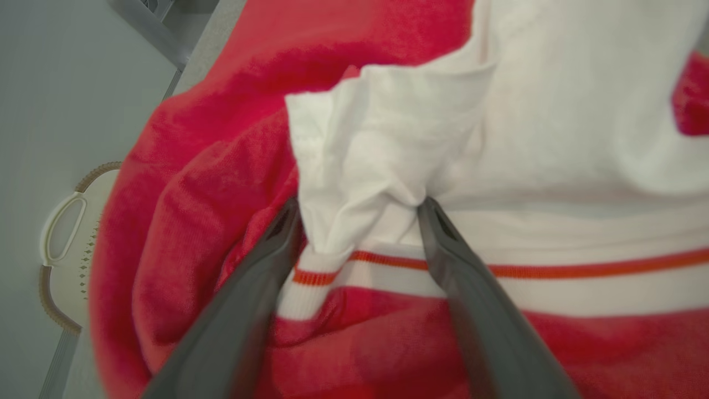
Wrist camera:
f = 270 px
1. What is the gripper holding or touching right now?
White cloth with an orange-red stripe
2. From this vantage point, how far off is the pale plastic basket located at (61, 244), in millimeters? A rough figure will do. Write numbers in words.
Four hundred twelve millimetres
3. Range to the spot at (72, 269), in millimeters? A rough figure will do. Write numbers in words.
Four hundred twenty millimetres
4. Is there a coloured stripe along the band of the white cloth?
Yes, an orange-red stripe runs along its band.
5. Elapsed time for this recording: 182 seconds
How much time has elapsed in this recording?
182 seconds
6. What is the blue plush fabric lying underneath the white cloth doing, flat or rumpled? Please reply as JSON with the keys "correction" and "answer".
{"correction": "The plush fabric is red, not blue.", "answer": "rumpled"}
